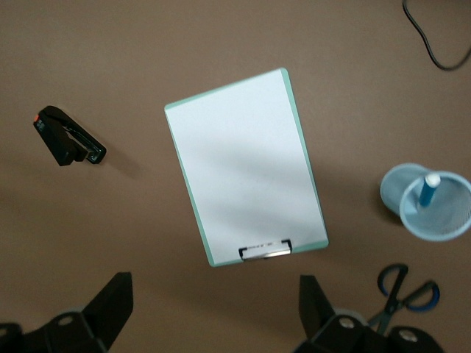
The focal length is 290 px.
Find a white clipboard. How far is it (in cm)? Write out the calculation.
Position in the image: (247, 165)
Edge pixels: (225, 86), (267, 257)
Span in pixels = √((267 − 225)² + (257 − 86)²) = 176 px
True span ≈ 30.7 cm
Depth = focal length × true span / span in pixels = 290 × 30.7 / 176 = 50.6 cm
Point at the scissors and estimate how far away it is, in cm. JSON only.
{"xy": [393, 294], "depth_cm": 47.8}
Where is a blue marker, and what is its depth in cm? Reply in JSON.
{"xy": [427, 189], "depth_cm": 35.6}
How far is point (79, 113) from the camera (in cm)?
54.3
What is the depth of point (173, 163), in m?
0.522
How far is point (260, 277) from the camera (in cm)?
52.5
